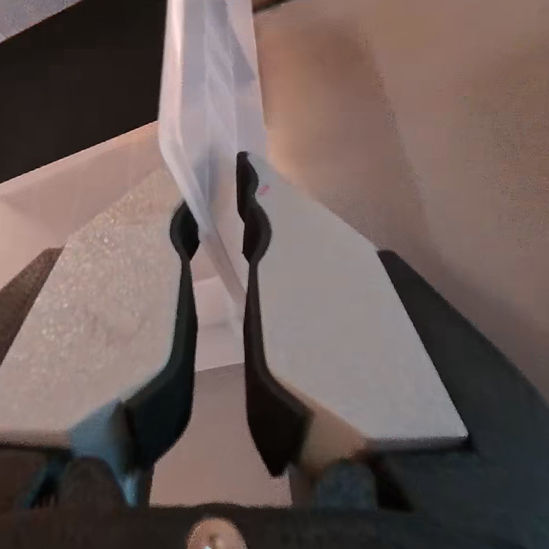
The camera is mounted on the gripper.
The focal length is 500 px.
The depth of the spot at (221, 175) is 13.2 centimetres.
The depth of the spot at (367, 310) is 8.6 centimetres.
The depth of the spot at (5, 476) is 6.1 centimetres.
